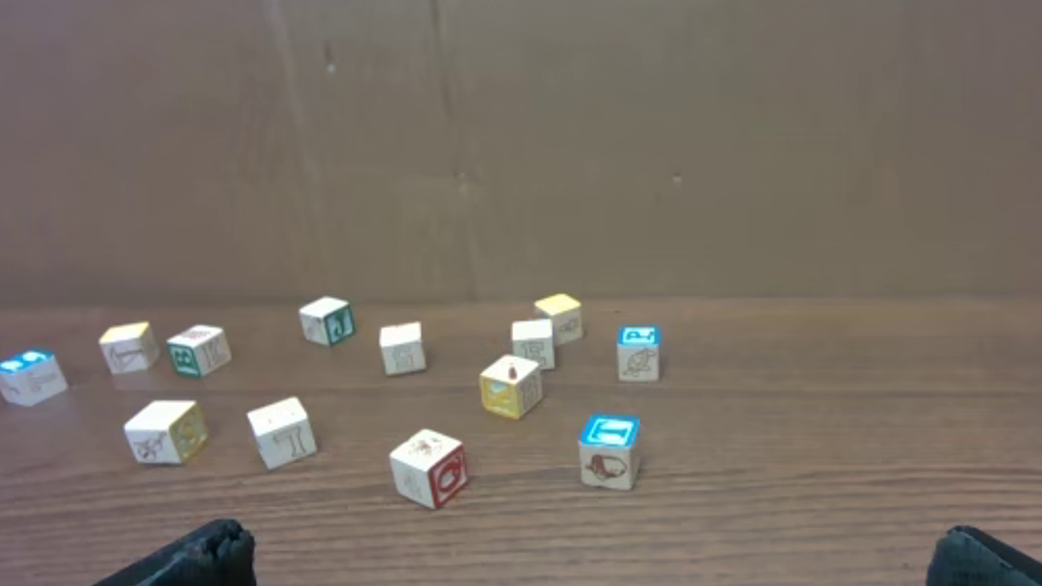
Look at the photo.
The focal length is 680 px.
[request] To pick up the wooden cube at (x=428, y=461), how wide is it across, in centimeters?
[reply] 4.4 centimeters
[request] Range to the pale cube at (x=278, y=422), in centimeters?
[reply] 42.4 centimeters, roughly.
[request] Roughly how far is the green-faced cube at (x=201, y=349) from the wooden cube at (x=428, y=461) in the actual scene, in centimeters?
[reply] It's about 27.8 centimeters.
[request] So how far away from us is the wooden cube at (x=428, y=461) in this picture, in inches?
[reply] I'd say 14.8 inches.
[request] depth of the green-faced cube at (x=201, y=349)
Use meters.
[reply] It's 0.534 meters away.
